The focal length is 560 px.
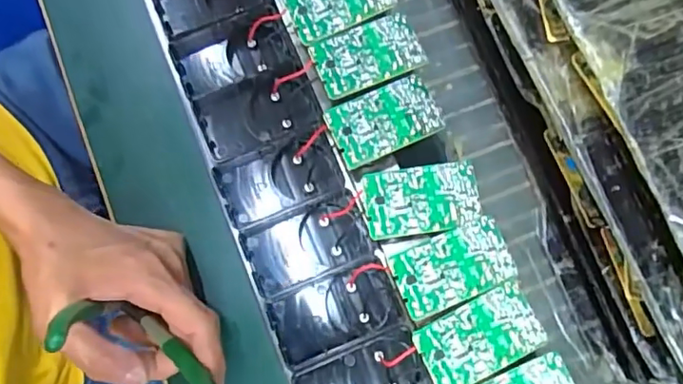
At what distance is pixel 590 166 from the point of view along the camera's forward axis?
276 mm

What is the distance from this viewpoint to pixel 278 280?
1.097 feet

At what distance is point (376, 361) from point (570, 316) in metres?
0.142

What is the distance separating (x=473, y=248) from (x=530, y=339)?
2.19 inches

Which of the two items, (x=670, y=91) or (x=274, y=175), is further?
(x=274, y=175)

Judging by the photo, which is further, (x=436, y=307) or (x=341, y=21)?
(x=341, y=21)

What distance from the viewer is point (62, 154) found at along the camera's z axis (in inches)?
21.97

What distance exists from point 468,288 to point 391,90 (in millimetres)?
121

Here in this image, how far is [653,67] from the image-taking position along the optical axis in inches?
10.07

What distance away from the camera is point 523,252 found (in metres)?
0.383

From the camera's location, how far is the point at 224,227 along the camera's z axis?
1.287 ft

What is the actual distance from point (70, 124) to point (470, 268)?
0.442 metres

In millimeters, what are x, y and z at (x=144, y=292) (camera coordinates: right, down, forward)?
(-115, 58, 325)

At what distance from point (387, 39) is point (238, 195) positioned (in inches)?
5.12

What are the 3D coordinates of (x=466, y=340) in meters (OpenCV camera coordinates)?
(0.066, 0.079, 0.296)

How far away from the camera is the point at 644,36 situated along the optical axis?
0.258 metres

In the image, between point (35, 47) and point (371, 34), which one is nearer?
point (371, 34)

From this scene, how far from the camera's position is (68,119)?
56.7cm

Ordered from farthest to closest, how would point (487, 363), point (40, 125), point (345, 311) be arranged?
1. point (40, 125)
2. point (345, 311)
3. point (487, 363)

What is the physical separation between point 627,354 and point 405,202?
16.9 centimetres

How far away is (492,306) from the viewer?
30.0cm

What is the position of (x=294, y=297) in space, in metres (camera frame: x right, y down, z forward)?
(-0.028, 0.062, 0.332)

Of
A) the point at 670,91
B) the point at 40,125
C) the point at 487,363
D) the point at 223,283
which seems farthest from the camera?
the point at 40,125
